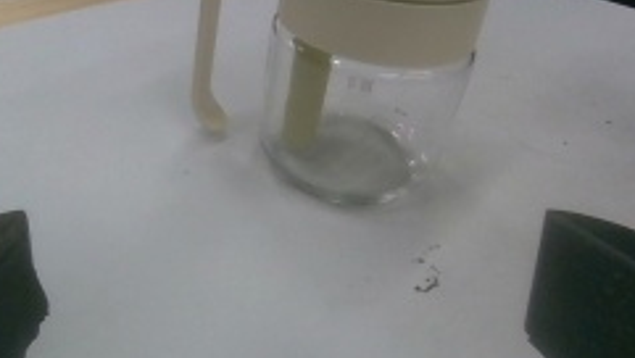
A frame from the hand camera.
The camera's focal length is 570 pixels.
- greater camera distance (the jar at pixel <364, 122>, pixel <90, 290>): the jar at pixel <364, 122>
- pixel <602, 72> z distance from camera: 16.9in
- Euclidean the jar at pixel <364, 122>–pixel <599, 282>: 6.3in
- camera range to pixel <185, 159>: 10.6in
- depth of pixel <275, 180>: 10.6in
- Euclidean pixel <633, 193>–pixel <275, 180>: 7.2in
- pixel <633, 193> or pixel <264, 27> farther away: pixel <264, 27>
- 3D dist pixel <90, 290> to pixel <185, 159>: 3.6in
